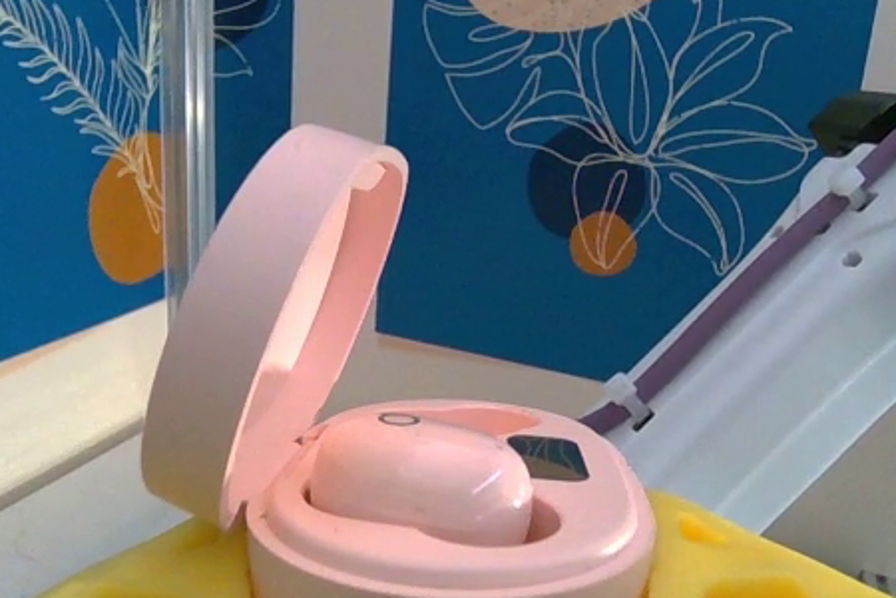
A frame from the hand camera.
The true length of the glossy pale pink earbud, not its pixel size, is 0.8 inches.
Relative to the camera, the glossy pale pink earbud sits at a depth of 2.6 inches.
